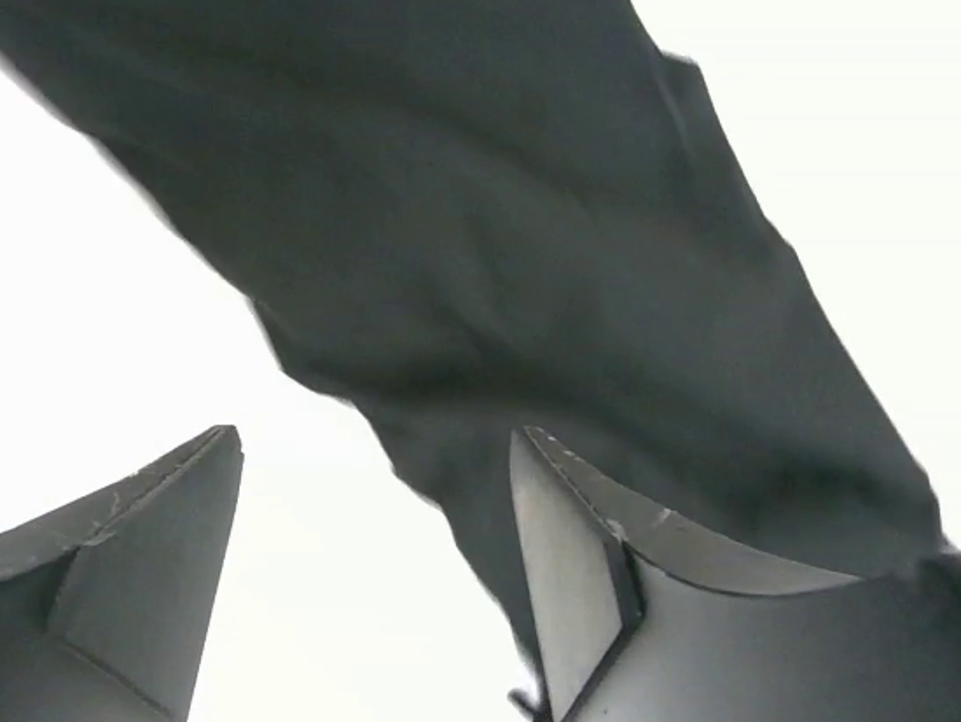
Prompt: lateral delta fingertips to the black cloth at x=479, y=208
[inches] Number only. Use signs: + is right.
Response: +1.2

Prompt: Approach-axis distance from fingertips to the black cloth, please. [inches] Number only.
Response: 4.9

